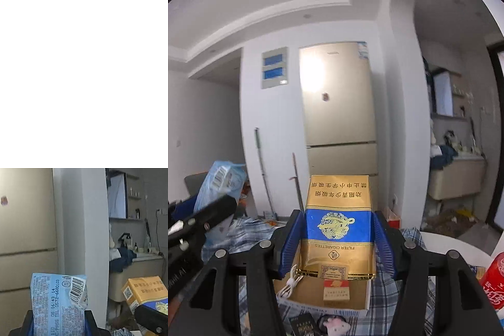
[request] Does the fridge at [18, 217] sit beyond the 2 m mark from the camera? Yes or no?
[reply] no
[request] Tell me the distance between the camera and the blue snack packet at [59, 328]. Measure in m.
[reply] The blue snack packet at [59, 328] sits about 0.10 m away.
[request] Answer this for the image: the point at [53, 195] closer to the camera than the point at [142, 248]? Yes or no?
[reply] yes
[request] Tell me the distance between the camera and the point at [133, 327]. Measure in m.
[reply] Approximately 1.80 m.
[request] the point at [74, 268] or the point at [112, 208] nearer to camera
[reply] The point at [74, 268] is in front.
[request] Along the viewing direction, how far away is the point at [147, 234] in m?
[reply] It's 2.11 m away.
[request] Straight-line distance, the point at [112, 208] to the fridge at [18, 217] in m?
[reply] My estimate is 1.43 m.
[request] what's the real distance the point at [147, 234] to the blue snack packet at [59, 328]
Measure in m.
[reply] Just about 2.20 m.
